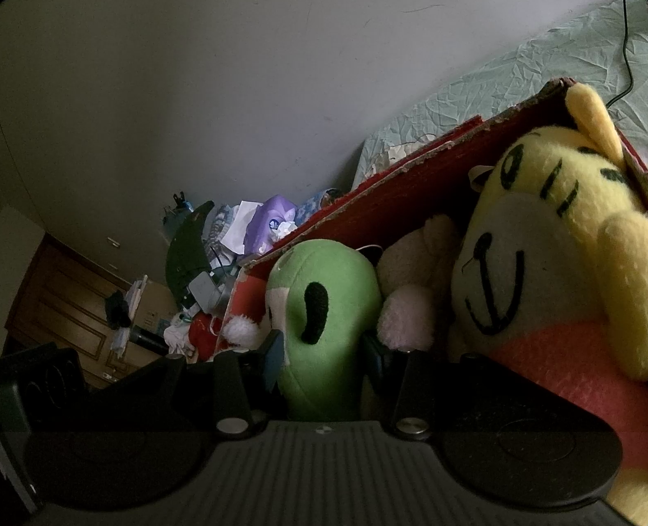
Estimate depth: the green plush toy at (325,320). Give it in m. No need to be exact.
0.12 m.
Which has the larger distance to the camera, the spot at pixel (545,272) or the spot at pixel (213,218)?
The spot at pixel (213,218).
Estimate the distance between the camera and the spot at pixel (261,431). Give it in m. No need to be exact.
0.06 m.
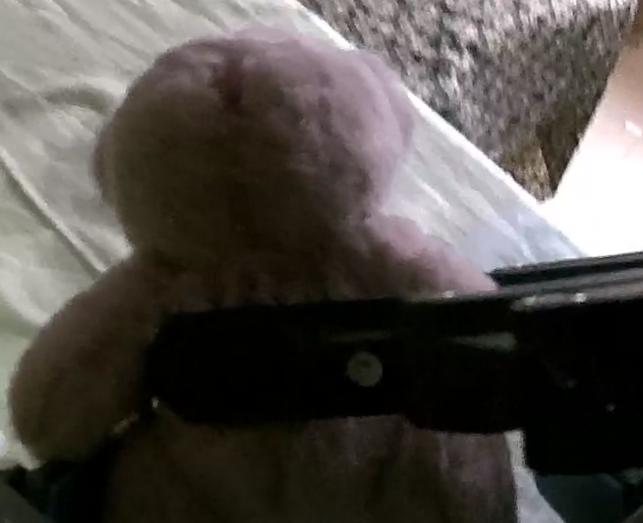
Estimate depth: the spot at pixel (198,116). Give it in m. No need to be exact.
0.10 m.
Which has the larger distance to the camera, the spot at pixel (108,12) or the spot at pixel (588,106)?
The spot at pixel (588,106).
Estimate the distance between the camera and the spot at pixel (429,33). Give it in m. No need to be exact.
0.64 m.
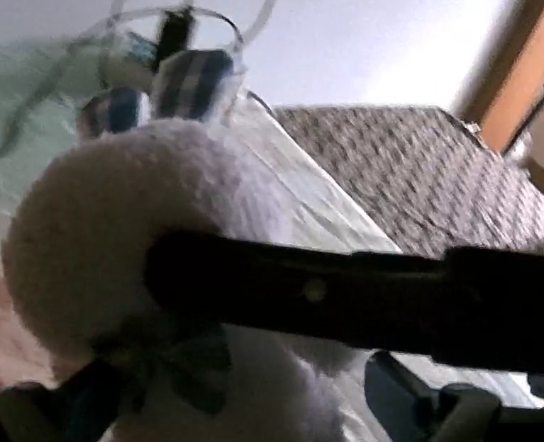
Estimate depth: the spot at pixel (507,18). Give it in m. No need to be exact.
1.20 m.
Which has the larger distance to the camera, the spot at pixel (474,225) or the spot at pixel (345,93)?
The spot at pixel (345,93).
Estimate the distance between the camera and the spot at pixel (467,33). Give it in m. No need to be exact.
1.15 m.
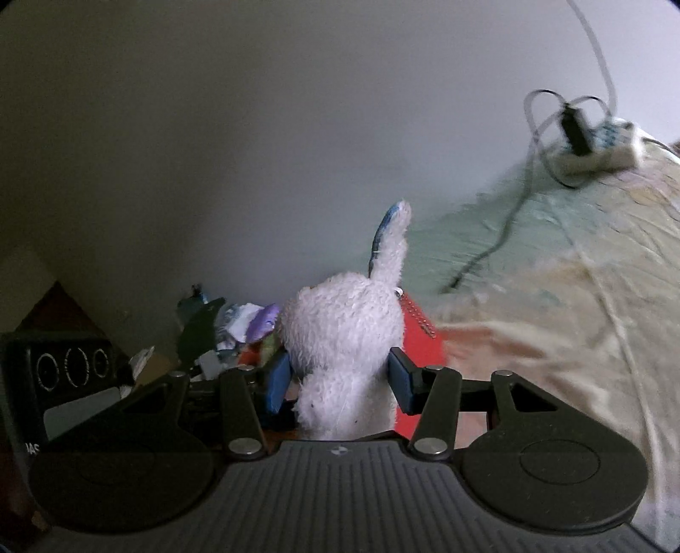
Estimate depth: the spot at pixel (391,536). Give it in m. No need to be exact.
0.03 m.
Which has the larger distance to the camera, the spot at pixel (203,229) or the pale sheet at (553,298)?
The spot at pixel (203,229).
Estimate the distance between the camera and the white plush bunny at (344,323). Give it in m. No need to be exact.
0.12 m.
